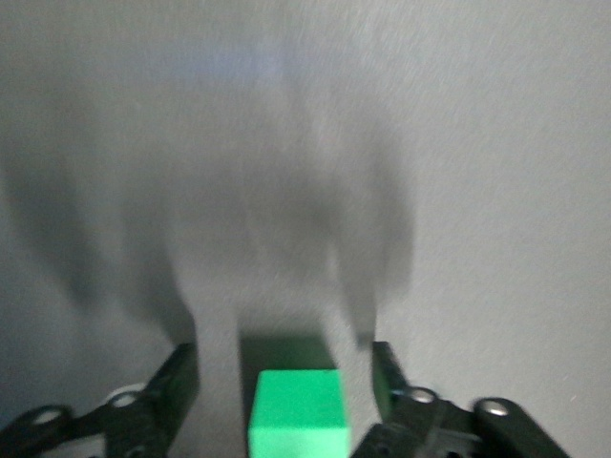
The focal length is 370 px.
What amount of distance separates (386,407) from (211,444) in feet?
0.327

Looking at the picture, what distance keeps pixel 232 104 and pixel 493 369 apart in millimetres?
165

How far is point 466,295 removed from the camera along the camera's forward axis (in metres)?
0.162

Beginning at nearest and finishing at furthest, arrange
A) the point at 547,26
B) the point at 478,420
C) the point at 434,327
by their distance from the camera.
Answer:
1. the point at 478,420
2. the point at 547,26
3. the point at 434,327

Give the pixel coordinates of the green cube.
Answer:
[298, 412]

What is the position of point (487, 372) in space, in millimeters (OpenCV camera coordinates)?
(84, 66, 173)

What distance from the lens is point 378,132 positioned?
0.466 feet

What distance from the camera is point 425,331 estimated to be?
0.545 ft

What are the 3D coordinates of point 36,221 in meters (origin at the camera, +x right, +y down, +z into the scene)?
(-0.109, -0.005, 0.146)

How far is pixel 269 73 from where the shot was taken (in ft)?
0.442

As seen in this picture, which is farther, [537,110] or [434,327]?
[434,327]

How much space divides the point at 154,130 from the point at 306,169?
59mm

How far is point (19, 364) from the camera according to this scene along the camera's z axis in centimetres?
16.3

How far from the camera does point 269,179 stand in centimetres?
14.5

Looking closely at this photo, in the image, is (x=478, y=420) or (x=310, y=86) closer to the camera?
(x=478, y=420)

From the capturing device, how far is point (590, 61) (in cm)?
13.8

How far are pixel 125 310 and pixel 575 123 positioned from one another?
0.653ft

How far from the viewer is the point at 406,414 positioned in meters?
0.102
